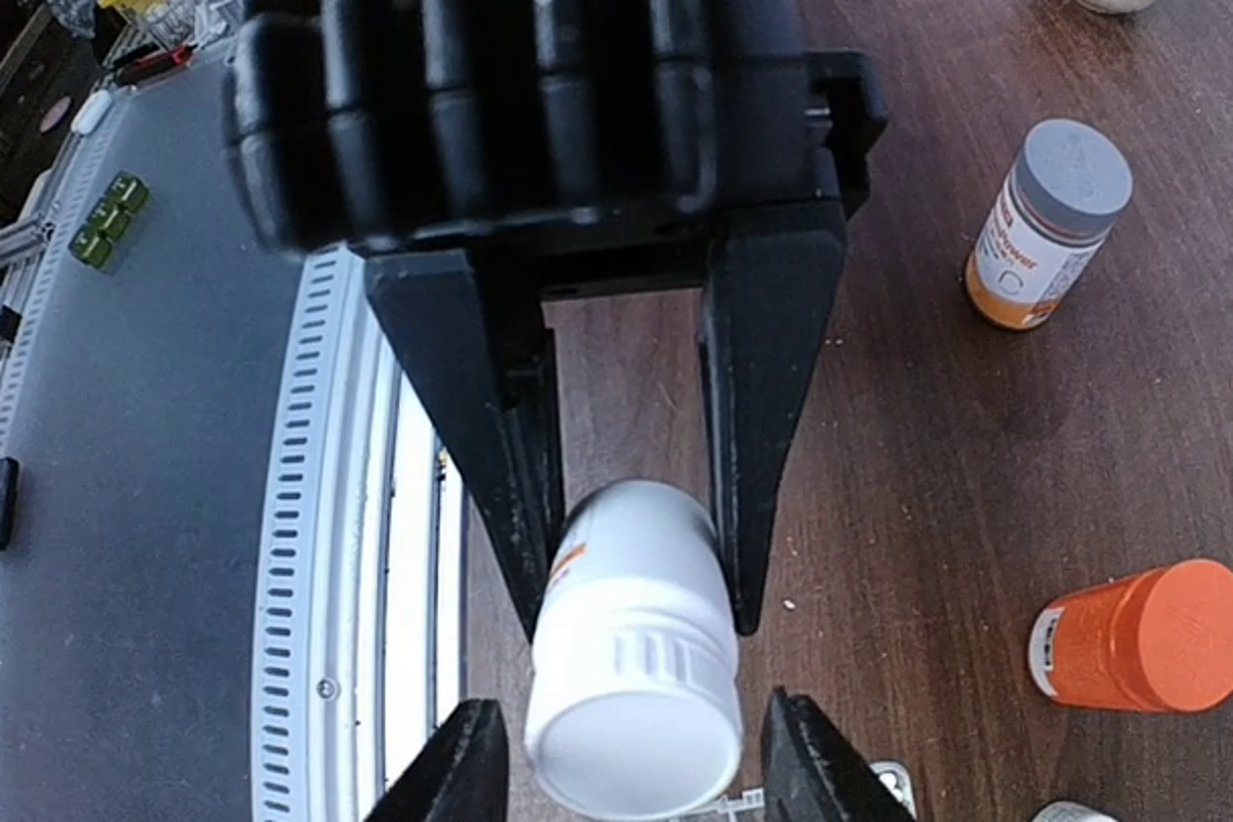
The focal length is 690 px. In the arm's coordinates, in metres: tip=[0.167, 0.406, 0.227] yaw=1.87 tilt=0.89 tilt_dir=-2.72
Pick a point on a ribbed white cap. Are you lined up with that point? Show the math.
Ribbed white cap: pixel (633, 723)
Spot straight below the gripper: (633, 731)
Offset right in the image ≈ 0.003 m
Offset up in the image ≈ 0.002 m
Image right, in the arm's axes = (cos(yaw), sin(yaw)) = (cos(1.87), sin(1.87)) = (-0.295, 0.956)
Image up, in the arm's axes = (-sin(yaw), cos(yaw)) = (-0.956, -0.295)
Move = offset right × image right + offset up × image up = 0.003 × (-0.295, 0.956) + 0.002 × (-0.956, -0.295) = (-0.003, 0.002) m
Goal = tip + move = (0.167, 0.406) + (-0.003, 0.002) = (0.164, 0.408) m
Length of the move = √((-0.003)² + 0.002²) = 0.004 m
Lined up (within 0.02 m)? 0.004 < 0.02, so yes
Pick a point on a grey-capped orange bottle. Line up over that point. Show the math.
Grey-capped orange bottle: pixel (1049, 226)
Spot straight below the gripper: (633, 731)
Offset right in the image ≈ 0.161 m
Offset up in the image ≈ 0.165 m
Image right, in the arm's axes = (cos(yaw), sin(yaw)) = (cos(1.87), sin(1.87)) = (-0.295, 0.956)
Image up, in the arm's axes = (-sin(yaw), cos(yaw)) = (-0.956, -0.295)
Move = offset right × image right + offset up × image up = 0.161 × (-0.295, 0.956) + 0.165 × (-0.956, -0.295) = (-0.205, 0.105) m
Goal = tip + move = (0.167, 0.406) + (-0.205, 0.105) = (-0.038, 0.511) m
Length of the move = √((-0.205)² + 0.105²) = 0.230 m
Lined up before moving (within 0.02 m)? 0.230 ≥ 0.02, so no
